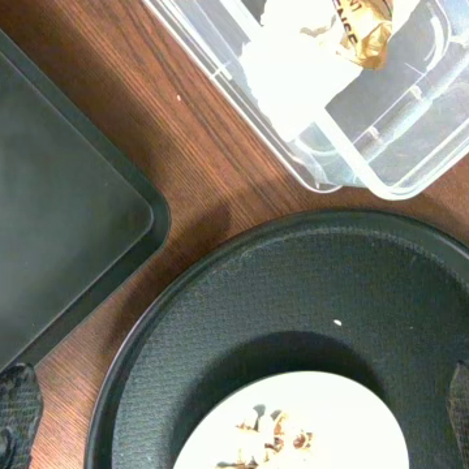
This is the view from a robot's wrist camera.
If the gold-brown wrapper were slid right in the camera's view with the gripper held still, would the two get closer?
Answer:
No
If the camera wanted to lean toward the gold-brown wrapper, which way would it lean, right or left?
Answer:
Right
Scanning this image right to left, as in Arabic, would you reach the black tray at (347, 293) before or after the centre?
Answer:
Before
